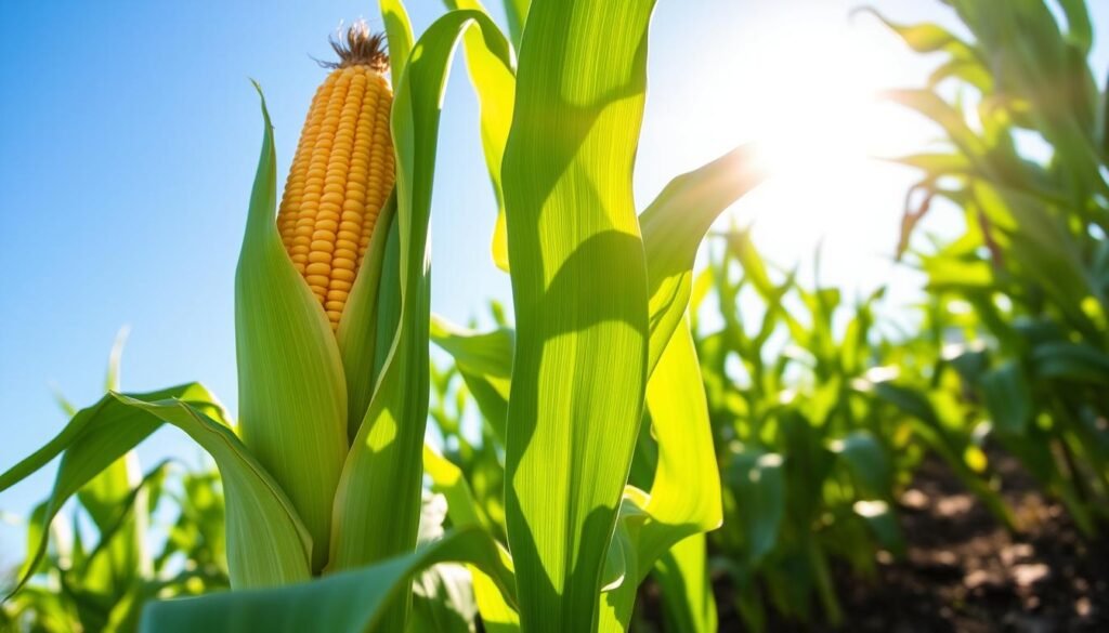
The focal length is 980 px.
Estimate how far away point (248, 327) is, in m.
0.42
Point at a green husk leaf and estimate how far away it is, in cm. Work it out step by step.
Location: (288, 365)
Opposite edges: (259, 92), (318, 568)
Apparent size = √((318 - 259)² + (568 - 92)²) = 480 px
Real size ≈ 20.0 cm
Depth = focal length × real size / apparent size = 980 × 20.0 / 480 = 40.8 cm
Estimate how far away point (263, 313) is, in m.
0.41
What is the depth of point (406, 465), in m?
0.41
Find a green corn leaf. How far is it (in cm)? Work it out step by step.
Location: (405, 357)
Opposite edges: (391, 628), (445, 15)
Apparent size = √((445 - 391)² + (628 - 15)²) = 615 px
Real size ≈ 25.9 cm
Depth = focal length × real size / apparent size = 980 × 25.9 / 615 = 41.3 cm
